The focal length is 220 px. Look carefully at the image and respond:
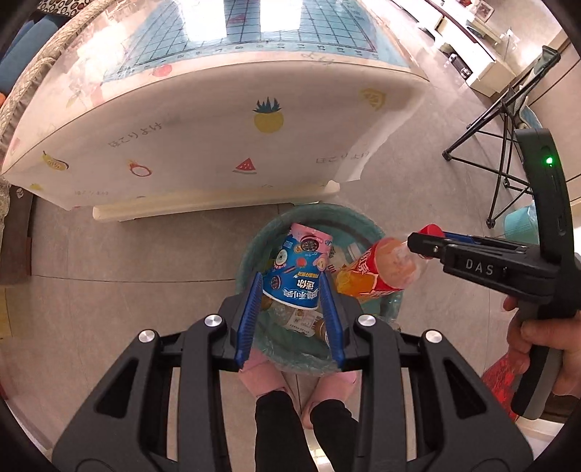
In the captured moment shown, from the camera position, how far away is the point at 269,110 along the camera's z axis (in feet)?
0.69

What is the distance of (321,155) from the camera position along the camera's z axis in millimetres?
305

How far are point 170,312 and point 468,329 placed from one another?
1.00 metres

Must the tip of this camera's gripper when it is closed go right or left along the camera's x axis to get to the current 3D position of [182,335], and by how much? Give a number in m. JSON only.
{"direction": "left", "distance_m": 0.039}

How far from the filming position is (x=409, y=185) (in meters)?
0.66

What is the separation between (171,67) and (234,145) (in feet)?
0.42

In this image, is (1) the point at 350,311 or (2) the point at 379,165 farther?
(2) the point at 379,165

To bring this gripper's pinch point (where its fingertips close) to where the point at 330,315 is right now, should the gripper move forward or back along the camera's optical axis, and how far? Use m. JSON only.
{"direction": "back", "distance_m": 0.046}

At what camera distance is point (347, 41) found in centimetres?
17.7

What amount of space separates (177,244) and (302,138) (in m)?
0.46

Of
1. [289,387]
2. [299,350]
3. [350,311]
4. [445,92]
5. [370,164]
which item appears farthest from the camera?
[445,92]

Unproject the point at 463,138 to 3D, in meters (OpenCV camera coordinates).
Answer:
(0.625, -0.323, 0.586)

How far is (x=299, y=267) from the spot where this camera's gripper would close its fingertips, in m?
0.17

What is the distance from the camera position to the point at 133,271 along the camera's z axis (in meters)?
0.52

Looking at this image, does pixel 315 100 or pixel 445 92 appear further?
pixel 445 92

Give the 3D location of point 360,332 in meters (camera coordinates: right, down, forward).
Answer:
(0.025, 0.038, 0.072)

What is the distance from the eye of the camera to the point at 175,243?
0.55 meters

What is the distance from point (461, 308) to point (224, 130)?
2.833 ft

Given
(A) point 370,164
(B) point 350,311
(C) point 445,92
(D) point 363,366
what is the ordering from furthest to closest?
1. (C) point 445,92
2. (A) point 370,164
3. (B) point 350,311
4. (D) point 363,366

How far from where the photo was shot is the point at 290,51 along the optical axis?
0.16 meters

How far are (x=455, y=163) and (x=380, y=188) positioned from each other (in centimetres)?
43.4

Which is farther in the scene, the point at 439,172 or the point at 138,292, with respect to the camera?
the point at 439,172

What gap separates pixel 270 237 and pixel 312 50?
0.25 metres

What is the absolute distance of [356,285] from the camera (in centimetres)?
26.6

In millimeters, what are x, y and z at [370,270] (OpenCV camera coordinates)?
(88, 48, 234)

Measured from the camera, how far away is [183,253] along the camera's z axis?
55.0cm

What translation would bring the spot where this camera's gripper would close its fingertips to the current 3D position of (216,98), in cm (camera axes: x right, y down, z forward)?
(-7.0, -15.7, 4.8)
